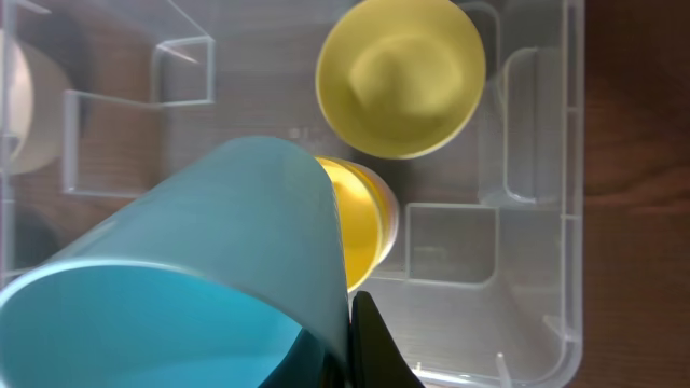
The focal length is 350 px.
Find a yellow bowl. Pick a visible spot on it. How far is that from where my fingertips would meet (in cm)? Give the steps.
Where the fingertips would meet: pixel (341, 321), depth ≈ 9.5 cm
Yellow bowl: pixel (401, 69), depth ≈ 28.3 cm
Forward = object depth - fingertip depth = 28.3 - 9.5 = 18.8 cm
Right of the fingertips ≈ 4.9 cm
Down from the fingertips ≈ -13.5 cm
Total distance = √(forward² + right² + down²) = √(18.8² + 4.9² + (-13.5)²) = 23.7 cm
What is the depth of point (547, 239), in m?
0.283
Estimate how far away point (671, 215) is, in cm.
26.1
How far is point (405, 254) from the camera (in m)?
0.313
